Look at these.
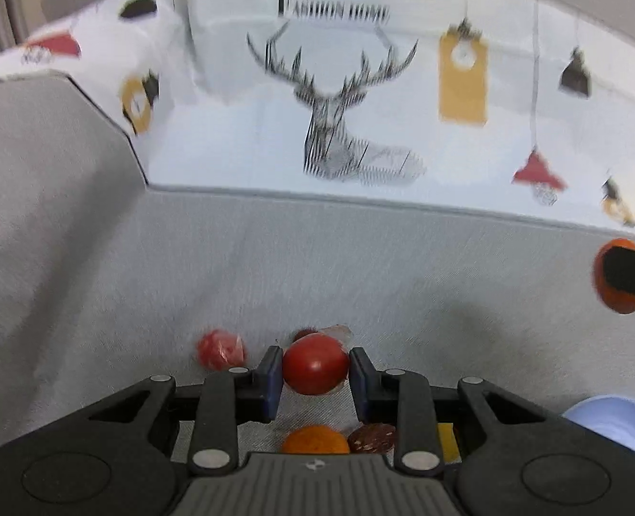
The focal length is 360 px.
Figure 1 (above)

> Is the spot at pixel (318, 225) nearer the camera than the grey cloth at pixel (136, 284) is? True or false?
false
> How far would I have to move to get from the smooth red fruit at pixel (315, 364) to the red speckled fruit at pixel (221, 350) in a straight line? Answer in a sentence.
The segment joining the smooth red fruit at pixel (315, 364) and the red speckled fruit at pixel (221, 350) has a length of 8.5 cm.
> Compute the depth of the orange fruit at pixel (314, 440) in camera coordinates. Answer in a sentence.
The image puts the orange fruit at pixel (314, 440) at a depth of 17.0 cm.
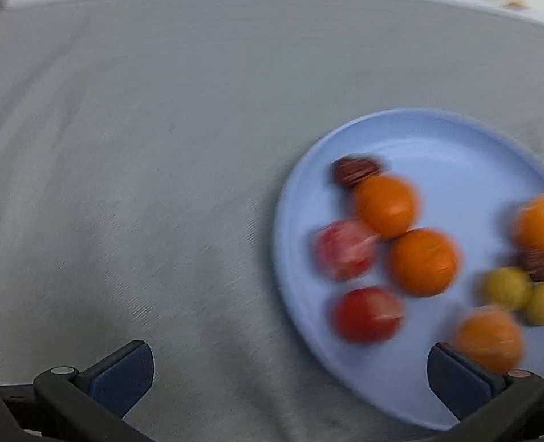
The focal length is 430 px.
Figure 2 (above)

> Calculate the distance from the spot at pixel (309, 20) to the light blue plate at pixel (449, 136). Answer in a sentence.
Measured point to point, the spot at pixel (309, 20) and the light blue plate at pixel (449, 136) are 17.5 cm apart.
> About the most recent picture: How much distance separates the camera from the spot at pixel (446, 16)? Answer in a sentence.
The estimated depth of the spot at pixel (446, 16) from the camera is 37.7 cm.
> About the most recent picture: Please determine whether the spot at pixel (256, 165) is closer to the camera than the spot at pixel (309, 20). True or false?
true
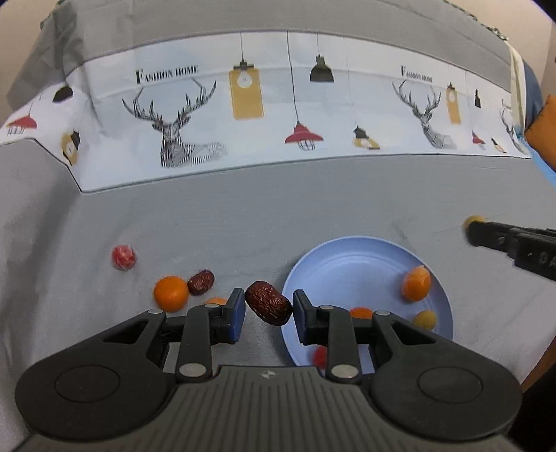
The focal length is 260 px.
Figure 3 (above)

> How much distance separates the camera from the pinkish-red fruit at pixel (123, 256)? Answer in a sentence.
Relative to the camera, the pinkish-red fruit at pixel (123, 256) sits at a depth of 26.9 cm.
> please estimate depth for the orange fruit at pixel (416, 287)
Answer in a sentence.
The distance from the camera to the orange fruit at pixel (416, 287) is 25.4 cm.
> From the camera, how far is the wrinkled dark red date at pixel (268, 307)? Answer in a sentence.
The estimated depth of the wrinkled dark red date at pixel (268, 307) from the camera is 14.4 cm.
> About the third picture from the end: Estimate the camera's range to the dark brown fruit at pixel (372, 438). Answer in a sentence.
The dark brown fruit at pixel (372, 438) has a depth from the camera of 18.3 cm.
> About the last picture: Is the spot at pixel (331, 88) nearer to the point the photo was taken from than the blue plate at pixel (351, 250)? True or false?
false
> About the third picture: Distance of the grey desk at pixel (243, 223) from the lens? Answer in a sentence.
Along the camera's viewing axis, the grey desk at pixel (243, 223) is 34.7 cm out.
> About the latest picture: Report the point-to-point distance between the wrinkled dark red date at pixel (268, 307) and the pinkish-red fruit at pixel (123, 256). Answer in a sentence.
The distance of the wrinkled dark red date at pixel (268, 307) from the pinkish-red fruit at pixel (123, 256) is about 21.3 cm.
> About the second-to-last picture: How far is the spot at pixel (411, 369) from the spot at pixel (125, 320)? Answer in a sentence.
The distance separating the spot at pixel (411, 369) and the spot at pixel (125, 320) is roughly 15.2 cm.
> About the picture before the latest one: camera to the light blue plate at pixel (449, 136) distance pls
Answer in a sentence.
Relative to the camera, the light blue plate at pixel (449, 136) sits at a depth of 26.5 cm.
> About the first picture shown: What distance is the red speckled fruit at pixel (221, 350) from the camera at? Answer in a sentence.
The red speckled fruit at pixel (221, 350) appears at a camera distance of 20.0 cm.
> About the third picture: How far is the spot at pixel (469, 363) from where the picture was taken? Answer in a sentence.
From the lens, the spot at pixel (469, 363) is about 5.0 cm away.
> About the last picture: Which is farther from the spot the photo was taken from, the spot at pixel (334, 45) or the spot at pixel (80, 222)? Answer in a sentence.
Looking at the spot at pixel (334, 45) and the spot at pixel (80, 222), the one further back is the spot at pixel (334, 45).
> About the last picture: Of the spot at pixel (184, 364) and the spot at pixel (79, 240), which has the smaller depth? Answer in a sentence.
Depth-wise, of the spot at pixel (184, 364) and the spot at pixel (79, 240), the nearer is the spot at pixel (184, 364).
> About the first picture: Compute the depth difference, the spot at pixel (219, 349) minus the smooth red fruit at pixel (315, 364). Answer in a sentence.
Along the optical axis, the spot at pixel (219, 349) lies beyond the smooth red fruit at pixel (315, 364) by 6.3 cm.
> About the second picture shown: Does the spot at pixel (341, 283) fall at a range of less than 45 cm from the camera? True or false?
true
